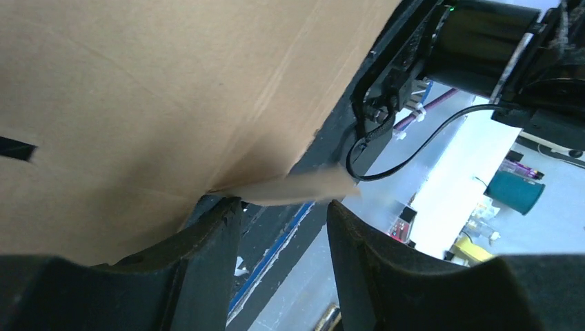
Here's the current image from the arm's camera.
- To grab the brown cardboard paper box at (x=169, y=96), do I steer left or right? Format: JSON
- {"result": "left"}
